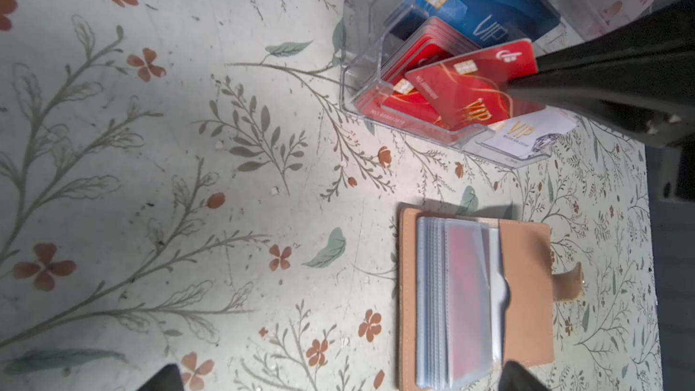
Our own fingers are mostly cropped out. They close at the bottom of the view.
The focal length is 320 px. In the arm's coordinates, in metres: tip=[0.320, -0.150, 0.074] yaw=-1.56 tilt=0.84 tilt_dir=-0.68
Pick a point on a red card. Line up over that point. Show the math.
Red card: pixel (460, 84)
Where the gripper would land: (256, 336)
Gap right in the picture ~ 0.085 m
Gap up in the picture ~ 0.115 m
Picture right, in the arm's axes = (cos(yaw), sin(yaw)) = (cos(-1.56), sin(-1.56)) = (0.011, -1.000)
Picture up, in the arm's axes = (-sin(yaw), cos(yaw)) = (1.000, 0.011)
Move = gap right * picture right + gap up * picture up = 0.085 * (0.011, -1.000) + 0.115 * (1.000, 0.011) = (0.116, -0.084) m
Target = tip + move = (0.320, -0.150) + (0.116, -0.084) = (0.436, -0.234) m
Distance to move = sqrt(0.116**2 + (-0.084)**2) = 0.143 m
Lined up already (within 0.02 m)? 0.143 >= 0.02, so no
